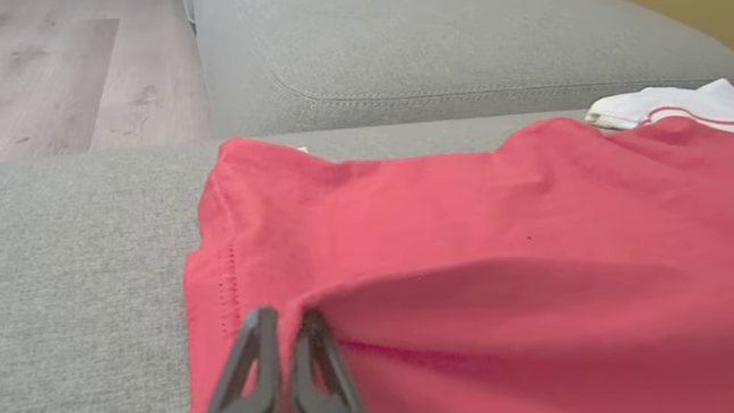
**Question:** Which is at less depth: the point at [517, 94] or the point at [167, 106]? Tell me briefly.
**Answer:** the point at [517, 94]

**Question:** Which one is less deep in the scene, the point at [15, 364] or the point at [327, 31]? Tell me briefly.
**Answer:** The point at [15, 364] is closer.

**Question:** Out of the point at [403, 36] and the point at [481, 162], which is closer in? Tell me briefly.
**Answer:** The point at [481, 162] is the nearer one.

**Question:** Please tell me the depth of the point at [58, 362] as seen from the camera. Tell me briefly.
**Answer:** Somewhere near 15.3 centimetres.

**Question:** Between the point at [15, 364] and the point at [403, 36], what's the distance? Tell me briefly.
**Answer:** Roughly 50.6 centimetres in a straight line.

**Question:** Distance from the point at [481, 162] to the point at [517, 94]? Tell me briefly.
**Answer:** Around 29.2 centimetres.

